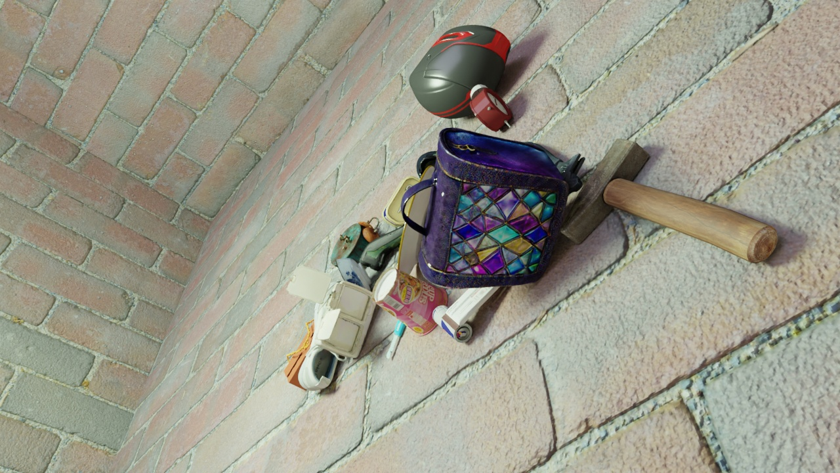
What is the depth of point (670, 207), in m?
0.721
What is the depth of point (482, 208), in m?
0.816
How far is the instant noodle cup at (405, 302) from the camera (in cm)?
107.4
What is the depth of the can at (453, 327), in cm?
99.1
